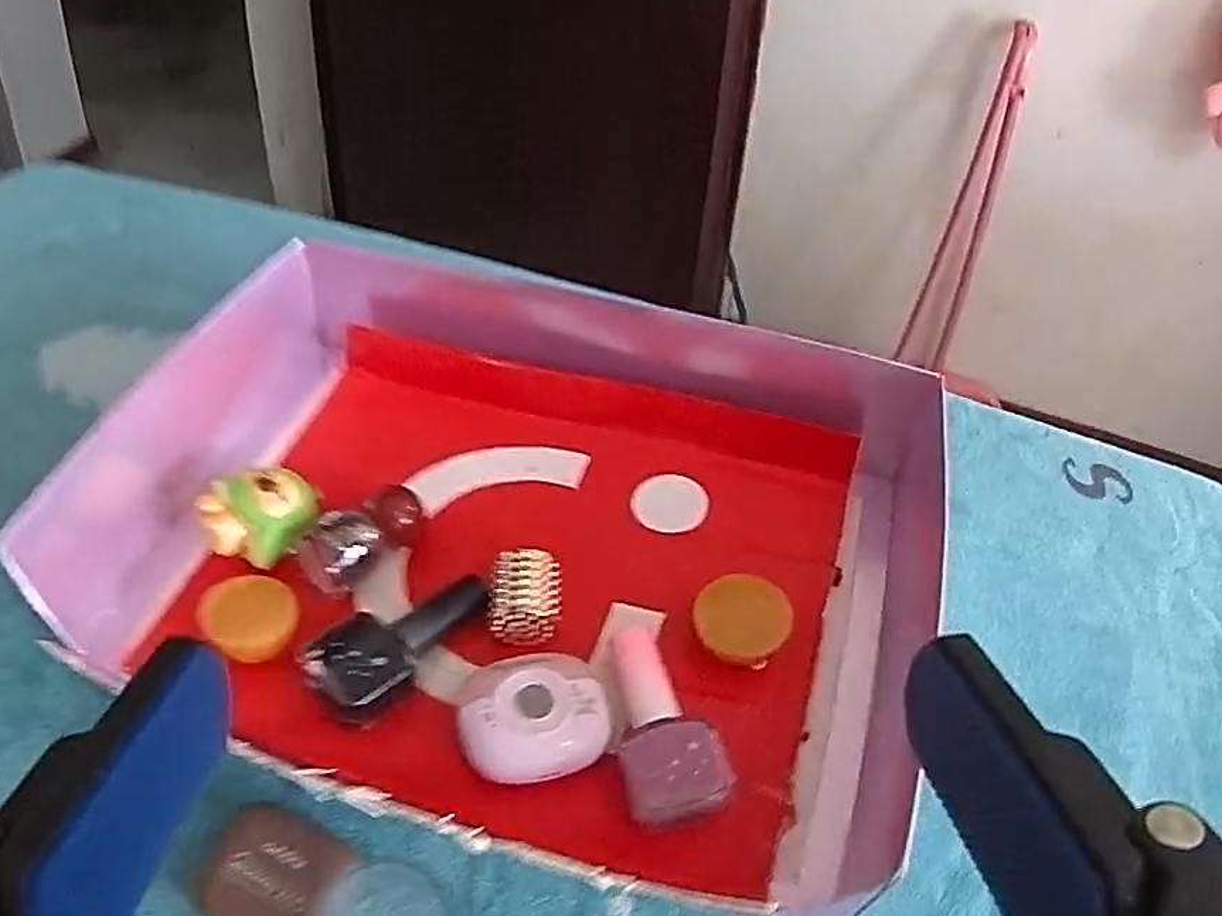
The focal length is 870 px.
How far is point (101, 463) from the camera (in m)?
0.304
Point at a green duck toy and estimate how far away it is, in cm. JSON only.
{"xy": [259, 510], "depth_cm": 32.1}
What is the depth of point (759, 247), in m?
1.386
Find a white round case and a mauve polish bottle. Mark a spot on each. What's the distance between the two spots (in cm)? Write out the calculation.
White round case: at (538, 718), depth ≈ 26.9 cm
Mauve polish bottle: at (666, 743), depth ≈ 26.6 cm
Offset across the image ≈ 4.2 cm
Depth offset = 26.9 - 26.6 = 0.3 cm
Total distance = √(offset across the image² + depth offset²) = √(4.2² + 0.3²) = 4.2 cm
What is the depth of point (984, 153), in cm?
108.1
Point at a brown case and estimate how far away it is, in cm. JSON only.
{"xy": [269, 878], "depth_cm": 22.9}
